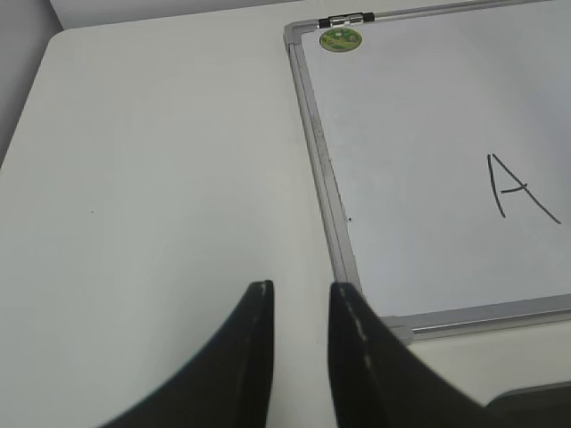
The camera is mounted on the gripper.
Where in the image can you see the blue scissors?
Not in view.
What's the 3D distance pixel (343, 116) to pixel (154, 102)? Say it as you would aloud.
Two hundred thirty-one millimetres.
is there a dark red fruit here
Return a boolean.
False
Where in the image can you see a white table?
(153, 178)
